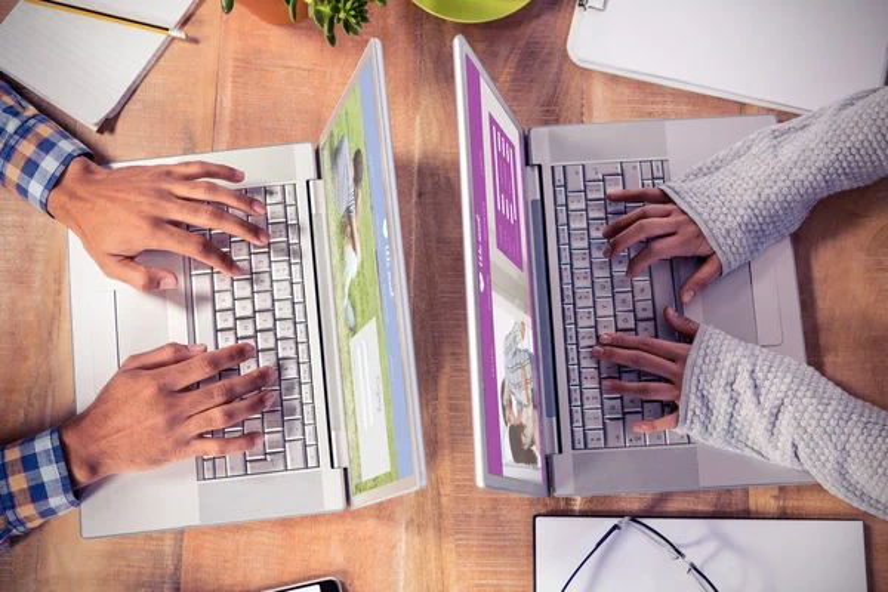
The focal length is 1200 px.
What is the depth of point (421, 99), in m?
1.179
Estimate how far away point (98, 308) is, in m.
1.143
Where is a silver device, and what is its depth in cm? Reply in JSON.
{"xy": [290, 333], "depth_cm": 111.8}
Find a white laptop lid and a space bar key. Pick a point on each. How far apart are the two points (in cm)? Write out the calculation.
White laptop lid: pixel (369, 293), depth ≈ 97.0 cm
Space bar key: pixel (663, 296), depth ≈ 113.9 cm
Gap in the image plane ≈ 27.0 cm
Depth gap = 113.9 − 97.0 = 16.9 cm
Total distance = √(gap in the image plane² + depth gap²) = √(27.0² + 16.9²) = 31.9 cm
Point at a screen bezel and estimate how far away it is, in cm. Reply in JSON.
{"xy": [398, 283], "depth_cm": 90.7}
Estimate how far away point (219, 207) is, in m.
1.135
